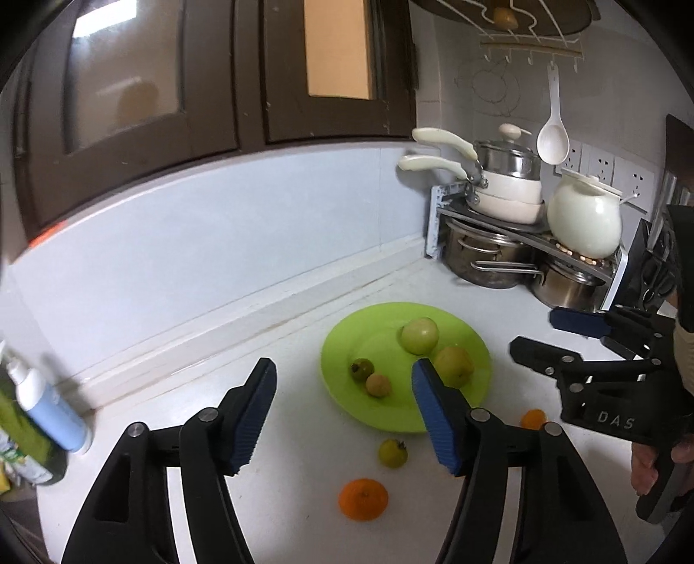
Q: Which of point (504, 342) and point (358, 85) is the camera farther from?
A: point (358, 85)
Q: Give me the range from the camera to point (155, 275). Give it in mm. Digits only.
A: 269
Q: Point (358, 85) from point (155, 275), distance? Give it in mm. Digits only.
A: 479
Q: Where along the depth axis is point (517, 276), counting from the camera? Give it in mm. Digits only.
A: 451
Q: is the camera less than 200 millimetres away from point (209, 147)
A: no
Q: Point (414, 160) — depth? Give it in mm. Digits only.
A: 402
